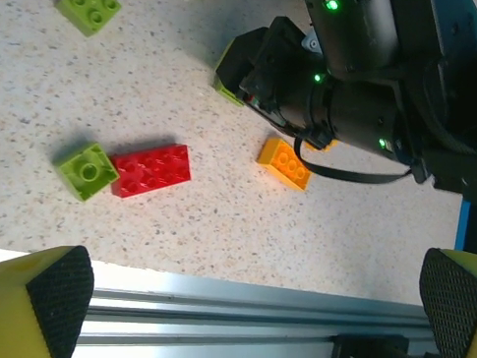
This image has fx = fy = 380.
If the green square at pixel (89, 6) were shoved sideways into the yellow brick at pixel (277, 156), which side of the green square would take the hit, right or left, as the camera sees it?
A) right B) left
-> A
If the arm swaps the places of the yellow brick at pixel (277, 156) and the green square, which way does the yellow brick at pixel (277, 156) travel in the image, right or left?
A) left B) right
-> A
Stretching a string straight from the camera to each, which of the yellow brick at pixel (277, 156) or the green square needs less string?
A) the green square B) the yellow brick
-> A
Sorting the yellow brick at pixel (277, 156) and the green square by pixel row counted from the top, smallest first, which ends up first in the list: the green square or the yellow brick at pixel (277, 156)?
A) the green square B) the yellow brick
-> A
